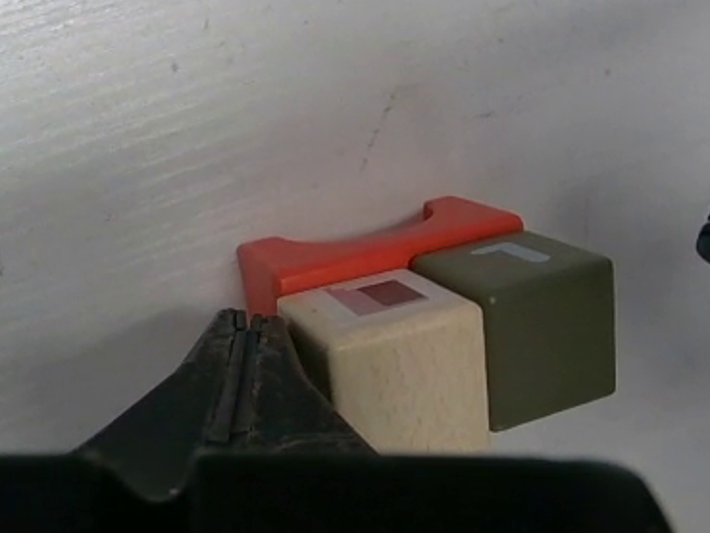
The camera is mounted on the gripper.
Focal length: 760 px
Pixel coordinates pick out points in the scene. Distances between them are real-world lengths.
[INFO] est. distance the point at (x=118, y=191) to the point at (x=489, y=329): 3.3 in
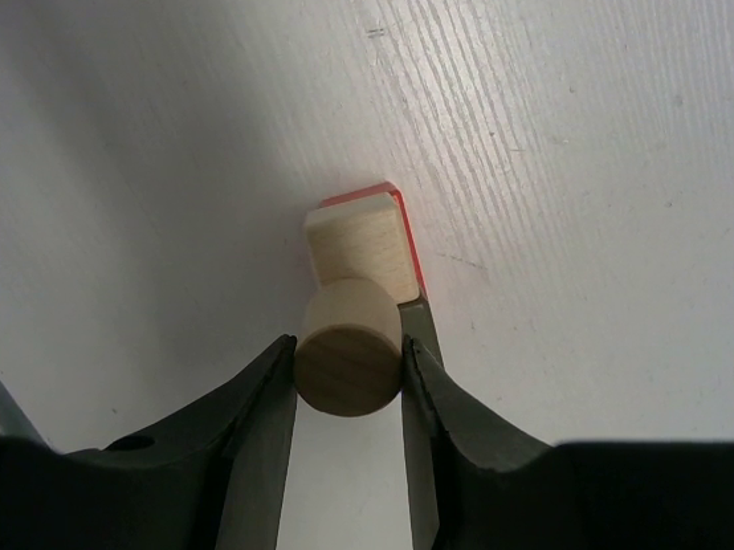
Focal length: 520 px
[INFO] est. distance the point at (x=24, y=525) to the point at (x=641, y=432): 10.7 in
